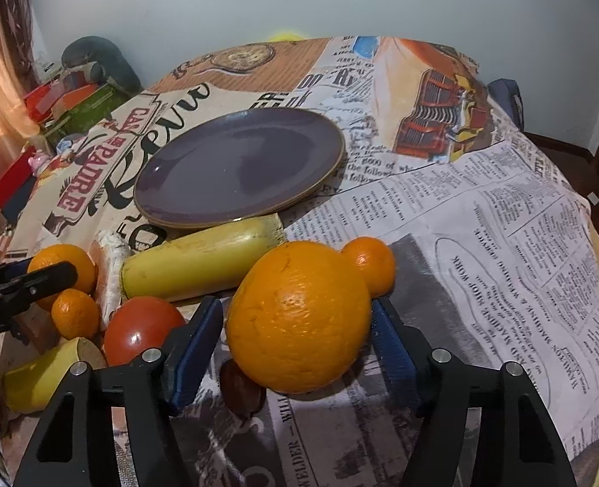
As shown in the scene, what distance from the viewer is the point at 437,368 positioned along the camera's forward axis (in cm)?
6.6

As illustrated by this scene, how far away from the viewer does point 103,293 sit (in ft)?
0.489

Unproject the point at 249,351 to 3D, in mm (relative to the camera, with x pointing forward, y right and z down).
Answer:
(94, -19, 40)

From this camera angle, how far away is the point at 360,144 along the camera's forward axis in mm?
233

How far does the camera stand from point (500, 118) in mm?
259

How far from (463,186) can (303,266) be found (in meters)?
0.159

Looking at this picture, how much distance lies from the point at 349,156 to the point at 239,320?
0.578 ft

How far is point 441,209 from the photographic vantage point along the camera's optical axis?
171 millimetres

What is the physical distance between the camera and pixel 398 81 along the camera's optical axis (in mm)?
310

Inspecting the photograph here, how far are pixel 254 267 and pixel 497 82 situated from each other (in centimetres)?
143.0

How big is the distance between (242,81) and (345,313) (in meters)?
0.437

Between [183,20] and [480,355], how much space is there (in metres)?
1.558

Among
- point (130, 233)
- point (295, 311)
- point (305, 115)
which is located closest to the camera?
point (295, 311)

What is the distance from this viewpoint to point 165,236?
0.642 feet

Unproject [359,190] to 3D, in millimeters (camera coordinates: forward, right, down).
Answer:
(196, 45, -39)

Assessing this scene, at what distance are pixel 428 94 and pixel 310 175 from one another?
0.236 metres

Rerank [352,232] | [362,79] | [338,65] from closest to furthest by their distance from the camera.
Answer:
[352,232]
[362,79]
[338,65]

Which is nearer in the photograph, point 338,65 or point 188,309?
point 188,309

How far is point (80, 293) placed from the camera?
0.133 metres

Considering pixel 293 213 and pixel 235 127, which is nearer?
pixel 293 213

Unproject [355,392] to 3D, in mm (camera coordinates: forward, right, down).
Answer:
(113, 27, 71)

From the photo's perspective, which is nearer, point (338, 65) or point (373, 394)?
point (373, 394)

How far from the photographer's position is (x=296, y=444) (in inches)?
3.88
